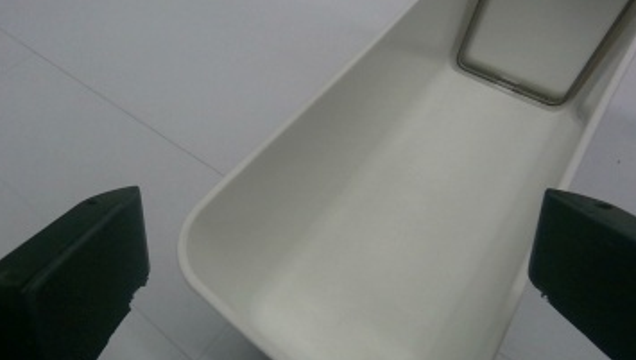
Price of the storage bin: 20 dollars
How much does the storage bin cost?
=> The storage bin costs 20 dollars.
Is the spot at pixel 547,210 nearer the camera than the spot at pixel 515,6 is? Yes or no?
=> yes
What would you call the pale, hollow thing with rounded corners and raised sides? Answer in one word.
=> container
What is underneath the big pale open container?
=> a light tiled surface
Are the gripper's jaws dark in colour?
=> Yes, they are.
